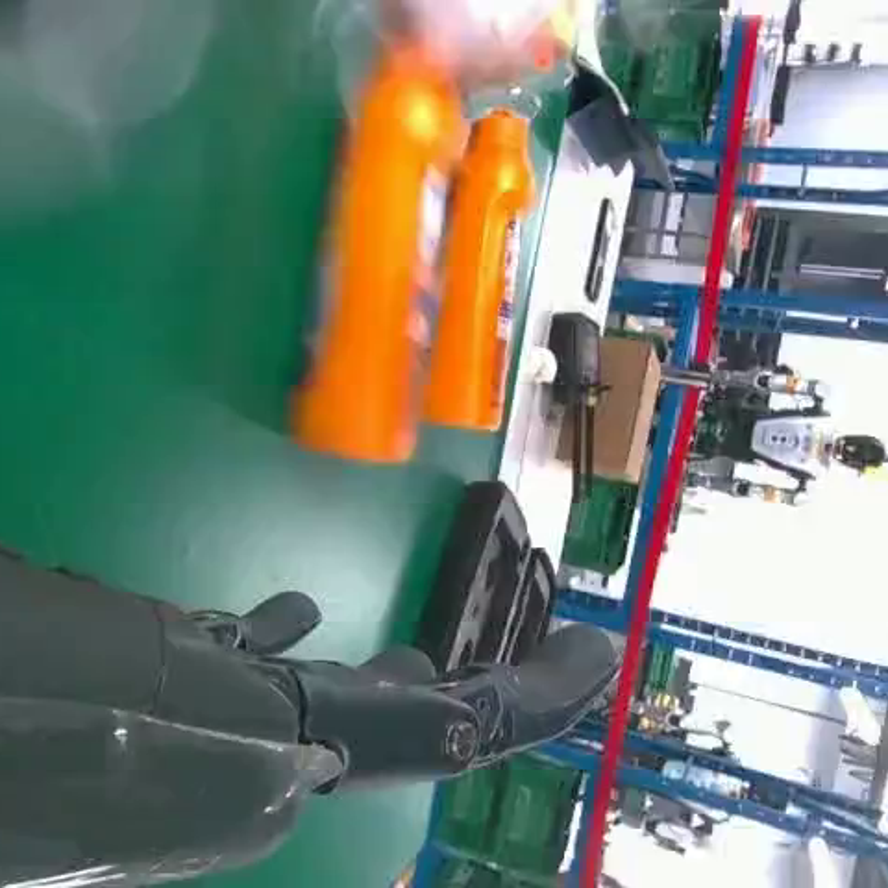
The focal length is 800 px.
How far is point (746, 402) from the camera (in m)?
3.764
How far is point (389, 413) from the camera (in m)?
0.515
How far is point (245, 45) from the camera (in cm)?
40.5
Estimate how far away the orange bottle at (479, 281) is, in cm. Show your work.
True span ≈ 25.4 cm
Endpoints: (460, 426), (503, 110)
Span in pixels = √((503 - 460)² + (426 - 110)²) = 319 px
Distance = focal length × true span / span in pixels = 800 × 25.4 / 319 = 63.7 cm
